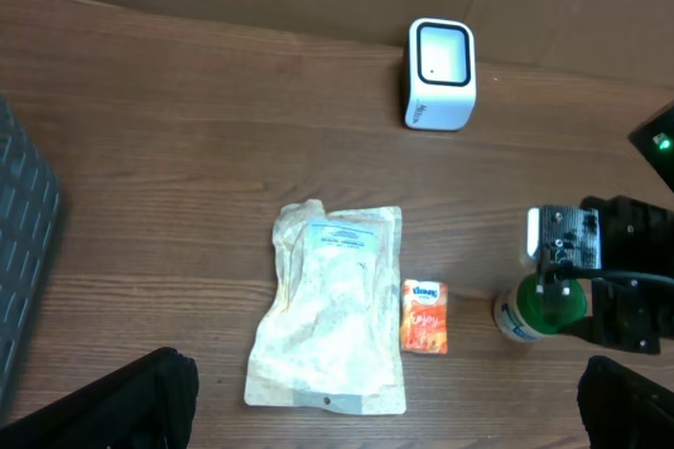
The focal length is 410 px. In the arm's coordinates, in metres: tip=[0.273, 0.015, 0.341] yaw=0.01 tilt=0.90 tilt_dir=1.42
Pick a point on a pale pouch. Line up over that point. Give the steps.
Pale pouch: at (325, 363)
Spot straight below the gripper: (312, 403)
Offset right in the image ≈ 0.008 m
Offset up in the image ≈ 0.037 m
Image right, in the arm's axes = (cos(yaw), sin(yaw)) = (cos(0.01), sin(0.01)) = (1.000, 0.010)
Image up, in the arm's axes = (-sin(yaw), cos(yaw)) = (-0.010, 1.000)
Move = offset right × image right + offset up × image up = 0.008 × (1.000, 0.010) + 0.037 × (-0.010, 1.000) = (0.008, 0.037) m
Goal = tip + move = (0.273, 0.015) + (0.008, 0.037) = (0.281, 0.052) m
Distance to move = √(0.008² + 0.037²) = 0.038 m
Lined up to begin with (within 0.02 m)? 0.038 ≥ 0.02, so no
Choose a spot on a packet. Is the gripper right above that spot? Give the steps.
Packet: at (423, 333)
Spot straight below the gripper: (312, 403)
Offset right in the image ≈ 0.109 m
Offset up in the image ≈ 0.070 m
Image right, in the arm's axes = (cos(yaw), sin(yaw)) = (cos(0.01), sin(0.01)) = (1.000, 0.010)
Image up, in the arm's axes = (-sin(yaw), cos(yaw)) = (-0.010, 1.000)
Move = offset right × image right + offset up × image up = 0.109 × (1.000, 0.010) + 0.070 × (-0.010, 1.000) = (0.108, 0.071) m
Goal = tip + move = (0.273, 0.015) + (0.108, 0.071) = (0.381, 0.086) m
Distance to move = √(0.108² + 0.071²) = 0.129 m
Lined up (within 0.02 m)? 0.129 ≥ 0.02, so no
